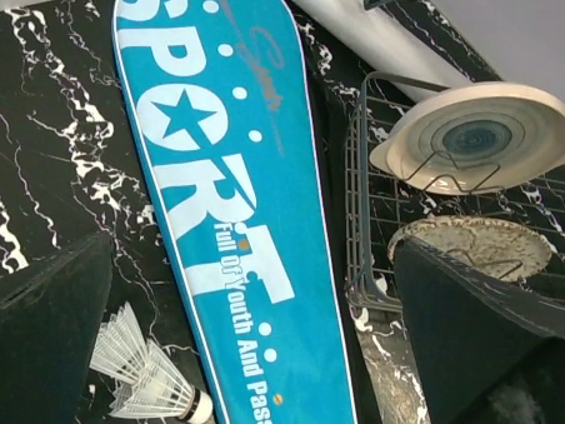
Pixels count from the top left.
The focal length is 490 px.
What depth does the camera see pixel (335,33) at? 26.2 inches.
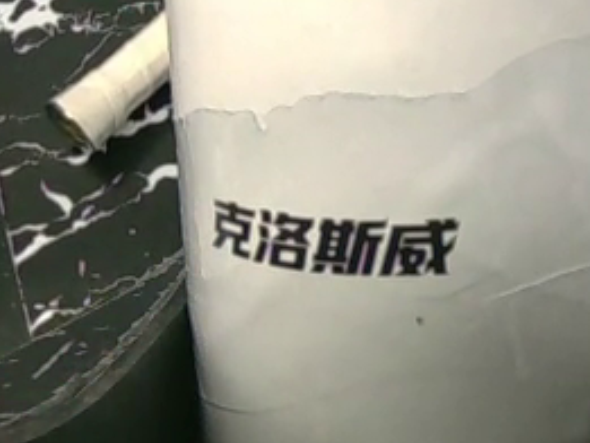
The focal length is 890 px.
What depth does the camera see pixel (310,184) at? 3.2 inches.
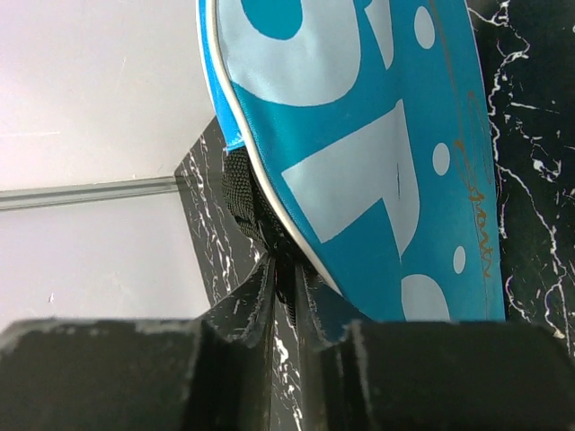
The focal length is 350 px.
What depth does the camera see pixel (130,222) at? 29.8 inches.
